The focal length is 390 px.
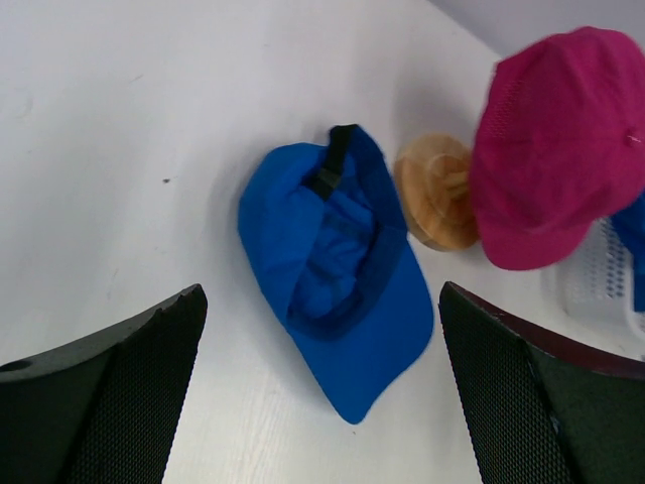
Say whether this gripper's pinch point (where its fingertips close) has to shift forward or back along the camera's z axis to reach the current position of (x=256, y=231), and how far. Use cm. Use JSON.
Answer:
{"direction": "forward", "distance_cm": 16.8}

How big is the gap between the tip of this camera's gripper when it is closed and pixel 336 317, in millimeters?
251

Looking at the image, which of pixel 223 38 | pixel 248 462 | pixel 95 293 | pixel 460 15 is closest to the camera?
pixel 95 293

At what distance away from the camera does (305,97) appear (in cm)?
43.8

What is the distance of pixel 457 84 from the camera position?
579 mm

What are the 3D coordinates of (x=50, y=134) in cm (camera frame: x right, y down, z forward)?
(-21.9, -9.0, 30.9)

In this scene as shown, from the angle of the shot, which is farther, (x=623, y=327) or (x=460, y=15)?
(x=460, y=15)

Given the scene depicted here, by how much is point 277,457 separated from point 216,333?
126mm

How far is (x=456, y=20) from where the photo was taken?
608 mm

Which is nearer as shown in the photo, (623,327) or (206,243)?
(206,243)

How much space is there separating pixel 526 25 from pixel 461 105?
0.177 metres

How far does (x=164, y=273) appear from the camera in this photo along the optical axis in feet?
1.090

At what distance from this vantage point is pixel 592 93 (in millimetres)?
292

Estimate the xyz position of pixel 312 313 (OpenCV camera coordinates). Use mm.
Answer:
(-11, 65, 381)

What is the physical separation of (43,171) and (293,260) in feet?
0.681

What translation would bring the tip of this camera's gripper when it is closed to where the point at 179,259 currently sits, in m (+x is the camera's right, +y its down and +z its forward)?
(-0.124, -0.006, 0.191)

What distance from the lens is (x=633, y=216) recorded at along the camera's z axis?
1.593 feet

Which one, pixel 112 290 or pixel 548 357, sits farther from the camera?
pixel 112 290

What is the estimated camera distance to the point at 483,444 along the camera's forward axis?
0.350 feet

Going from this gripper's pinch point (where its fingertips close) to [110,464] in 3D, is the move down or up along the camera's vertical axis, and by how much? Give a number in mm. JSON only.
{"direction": "down", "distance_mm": 29}

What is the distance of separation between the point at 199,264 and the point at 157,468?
0.255m

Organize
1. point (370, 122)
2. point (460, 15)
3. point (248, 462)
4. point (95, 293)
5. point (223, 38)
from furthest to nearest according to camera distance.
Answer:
point (460, 15) > point (370, 122) > point (223, 38) > point (248, 462) > point (95, 293)

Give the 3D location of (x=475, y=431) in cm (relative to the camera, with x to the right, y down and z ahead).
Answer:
(4.4, 5.3, 11.2)

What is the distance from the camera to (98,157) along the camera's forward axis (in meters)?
0.323

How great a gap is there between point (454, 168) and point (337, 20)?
0.237 metres

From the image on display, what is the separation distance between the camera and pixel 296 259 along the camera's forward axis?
317 millimetres

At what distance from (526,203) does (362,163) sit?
6.56 inches
